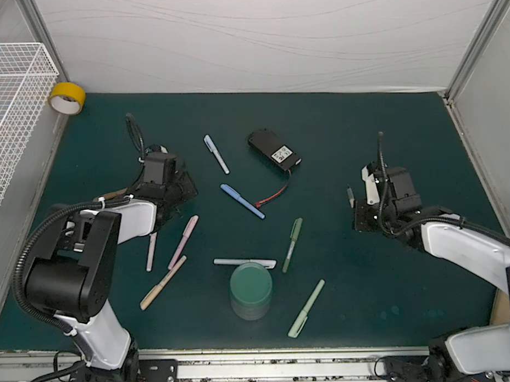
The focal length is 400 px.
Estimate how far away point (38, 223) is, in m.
0.971
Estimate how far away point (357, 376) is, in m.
0.773
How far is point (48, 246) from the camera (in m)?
0.496
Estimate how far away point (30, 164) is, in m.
1.089
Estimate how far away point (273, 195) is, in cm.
101.1
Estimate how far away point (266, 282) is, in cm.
76.7
